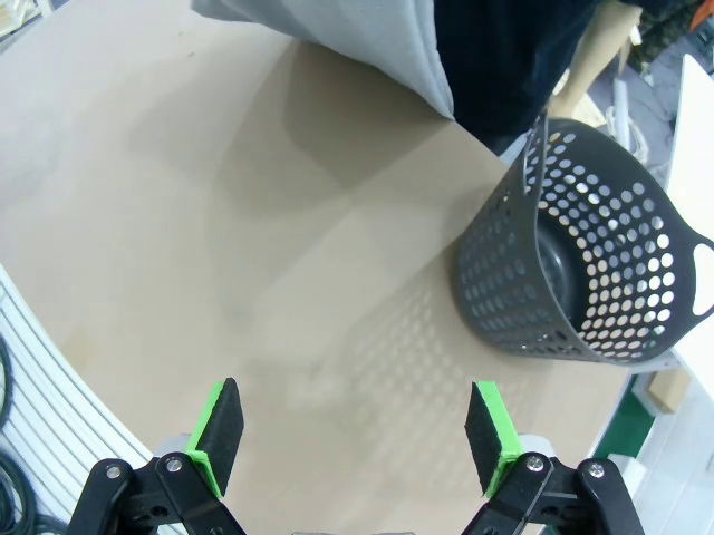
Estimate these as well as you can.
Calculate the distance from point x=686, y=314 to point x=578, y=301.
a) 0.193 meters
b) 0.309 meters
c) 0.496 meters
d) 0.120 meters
a)

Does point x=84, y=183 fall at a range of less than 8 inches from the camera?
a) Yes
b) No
b)

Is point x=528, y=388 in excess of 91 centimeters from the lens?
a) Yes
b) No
b)

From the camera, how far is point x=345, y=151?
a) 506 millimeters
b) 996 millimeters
a)

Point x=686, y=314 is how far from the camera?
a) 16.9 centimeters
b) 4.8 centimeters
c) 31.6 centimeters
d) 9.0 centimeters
c)

